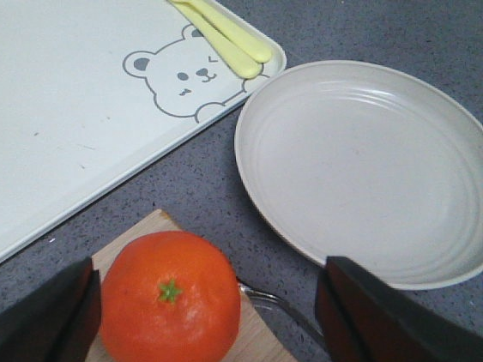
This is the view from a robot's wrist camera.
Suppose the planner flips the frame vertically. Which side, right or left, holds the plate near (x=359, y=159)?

right

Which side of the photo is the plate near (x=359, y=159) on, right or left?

right

